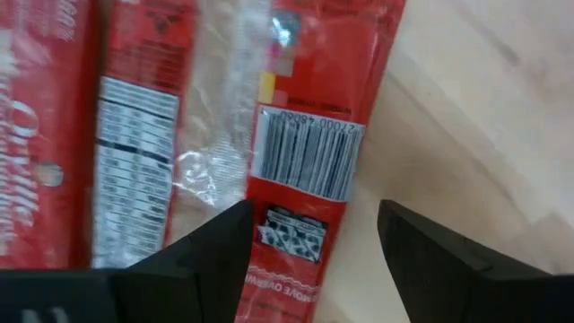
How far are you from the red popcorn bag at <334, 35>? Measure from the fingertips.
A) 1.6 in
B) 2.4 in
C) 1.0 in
B
